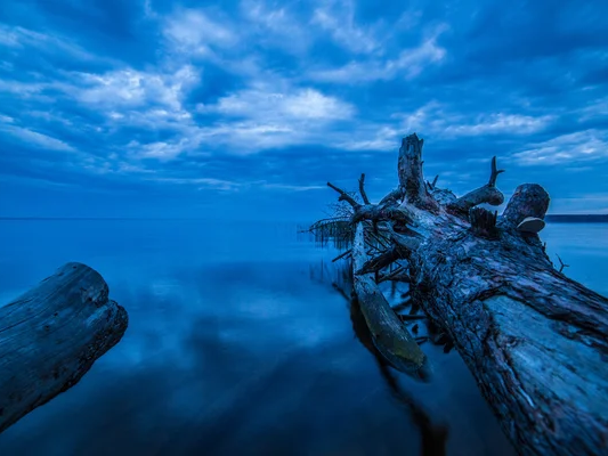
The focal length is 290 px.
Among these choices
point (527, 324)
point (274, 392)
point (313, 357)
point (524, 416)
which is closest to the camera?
point (524, 416)

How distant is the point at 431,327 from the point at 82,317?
585 centimetres

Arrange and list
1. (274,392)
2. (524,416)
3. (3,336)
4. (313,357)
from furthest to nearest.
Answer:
(313,357)
(274,392)
(3,336)
(524,416)

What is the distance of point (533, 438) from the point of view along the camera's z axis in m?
1.39

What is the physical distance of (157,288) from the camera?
9.72 metres

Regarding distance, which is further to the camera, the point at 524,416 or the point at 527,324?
the point at 527,324

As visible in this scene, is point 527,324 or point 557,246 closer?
point 527,324

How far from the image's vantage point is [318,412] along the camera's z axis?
338cm

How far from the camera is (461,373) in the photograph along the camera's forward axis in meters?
4.10

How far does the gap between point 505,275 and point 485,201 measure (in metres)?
5.06

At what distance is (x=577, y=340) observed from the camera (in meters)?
1.47

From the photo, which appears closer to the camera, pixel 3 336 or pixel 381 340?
pixel 3 336

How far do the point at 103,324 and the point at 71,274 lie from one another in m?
0.86

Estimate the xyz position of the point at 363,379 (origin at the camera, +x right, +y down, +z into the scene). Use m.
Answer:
(0.83, 2.08, 4.02)

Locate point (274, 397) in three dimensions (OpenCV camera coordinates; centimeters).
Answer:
(-36, 214, 371)

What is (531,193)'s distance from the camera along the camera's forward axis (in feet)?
13.0

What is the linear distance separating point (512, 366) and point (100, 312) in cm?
510

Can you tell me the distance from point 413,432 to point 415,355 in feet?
3.71

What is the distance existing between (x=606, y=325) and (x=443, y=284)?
4.78 feet

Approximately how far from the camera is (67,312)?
3.80m

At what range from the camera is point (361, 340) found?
535 cm

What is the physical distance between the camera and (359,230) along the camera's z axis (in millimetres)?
9313

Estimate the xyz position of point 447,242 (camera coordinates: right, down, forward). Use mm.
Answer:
(1675, 168, 3365)
